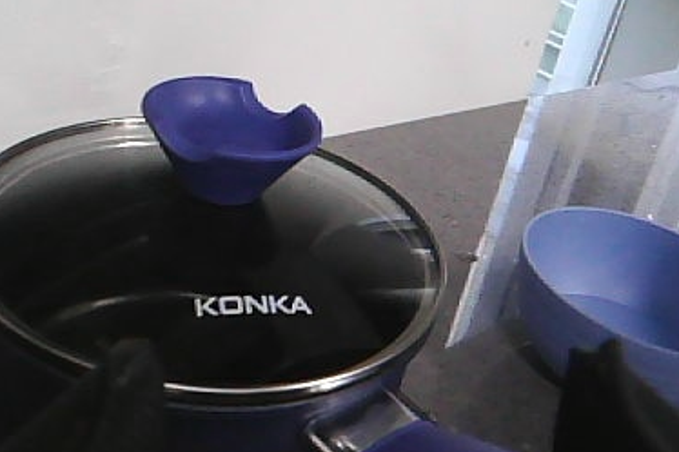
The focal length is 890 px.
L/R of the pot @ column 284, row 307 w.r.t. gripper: left
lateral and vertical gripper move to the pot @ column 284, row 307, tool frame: left 2.3 centimetres, then down 6.8 centimetres
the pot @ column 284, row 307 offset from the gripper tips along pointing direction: 14.1 centimetres
